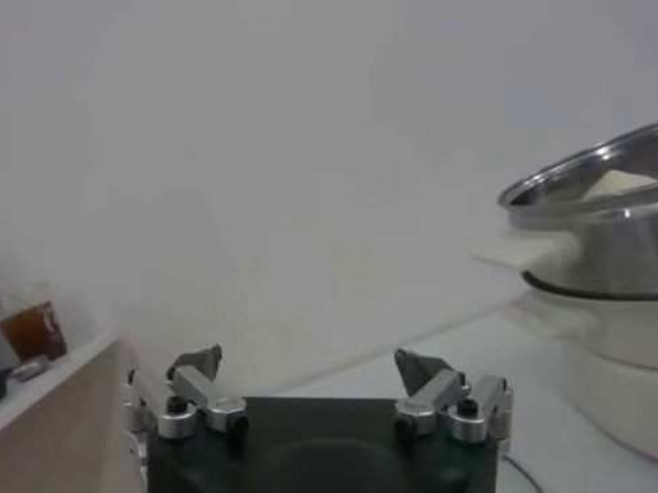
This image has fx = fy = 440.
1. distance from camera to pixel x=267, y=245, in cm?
about 71.1 centimetres
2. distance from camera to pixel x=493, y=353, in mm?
about 608 millimetres
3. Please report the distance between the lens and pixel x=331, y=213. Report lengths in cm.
about 70.6 centimetres
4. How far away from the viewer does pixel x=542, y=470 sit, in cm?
about 40.0 centimetres
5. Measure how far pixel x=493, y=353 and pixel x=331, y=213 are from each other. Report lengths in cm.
about 30.7 centimetres
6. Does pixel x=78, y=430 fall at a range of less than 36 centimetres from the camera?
nope
